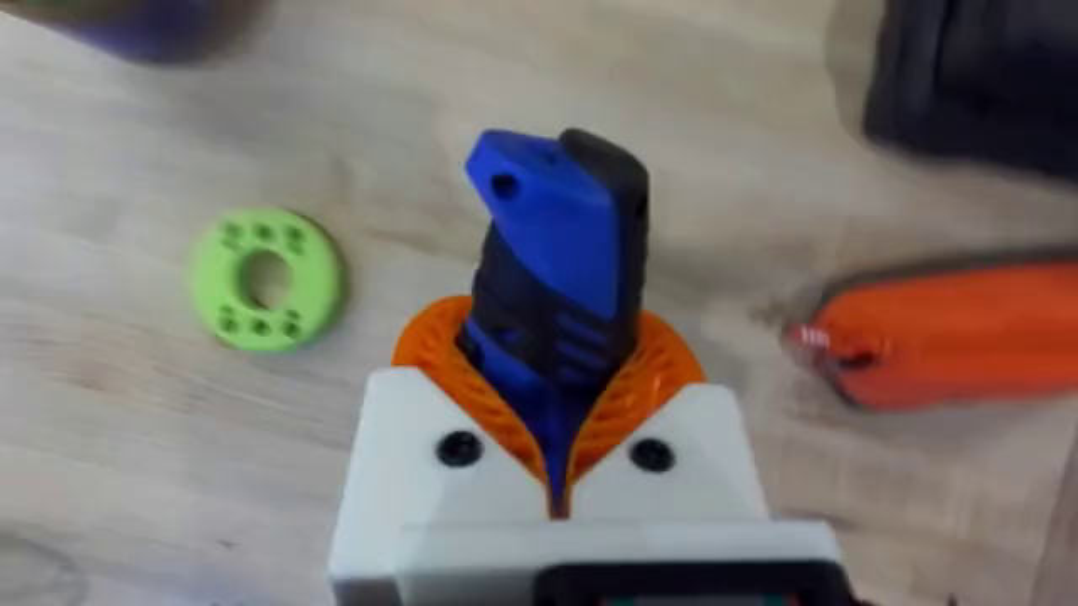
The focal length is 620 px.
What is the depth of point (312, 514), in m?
0.396
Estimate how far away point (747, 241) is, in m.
0.406
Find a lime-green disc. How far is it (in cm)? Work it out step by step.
Position in the image: (248, 234)
Edges: (191, 280), (341, 280)
Size in pixels = 341 − 191 = 150 px
Actual size ≈ 9.1 cm
Depth = focal length × actual size / size in pixels = 620 × 9.1 / 150 = 37.6 cm
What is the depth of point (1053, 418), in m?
0.412
